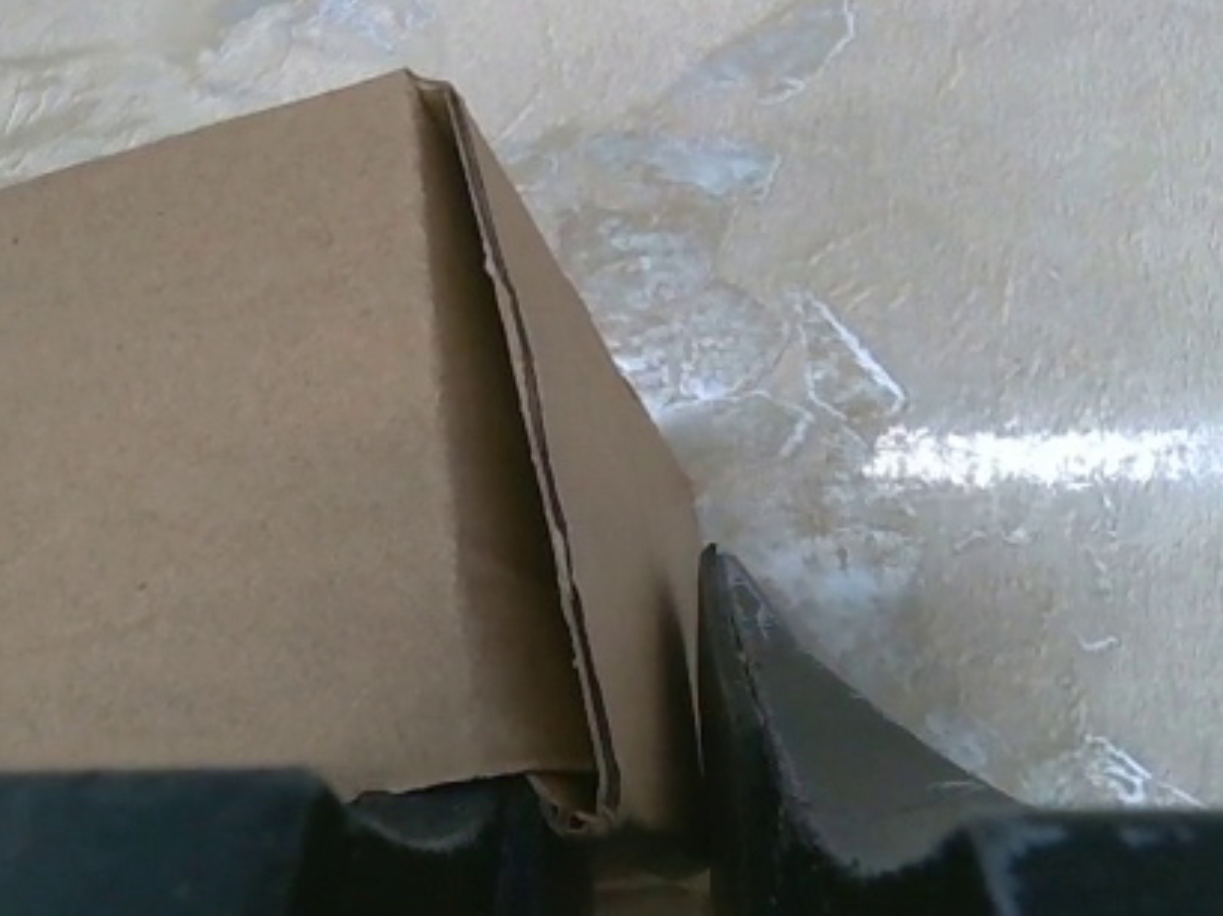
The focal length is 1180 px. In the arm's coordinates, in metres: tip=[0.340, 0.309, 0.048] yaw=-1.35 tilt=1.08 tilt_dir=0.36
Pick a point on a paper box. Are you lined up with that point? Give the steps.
Paper box: at (225, 446)
Where the gripper would land if lowered straight down: (650, 583)
Error right in the picture ≈ -0.014 m
Error up in the picture ≈ 0.006 m
Picture right, in the arm's axes = (cos(yaw), sin(yaw)) = (cos(-1.35), sin(-1.35)) = (0.219, -0.976)
Picture up, in the arm's axes = (-sin(yaw), cos(yaw)) = (0.976, 0.219)
Move = error right × picture right + error up × picture up = -0.014 × (0.219, -0.976) + 0.006 × (0.976, 0.219) = (0.003, 0.015) m
Goal = tip + move = (0.340, 0.309) + (0.003, 0.015) = (0.343, 0.324) m
Distance to move = √(0.003² + 0.015²) = 0.015 m
Lined up (within 0.02 m)? 0.015 < 0.02, so yes
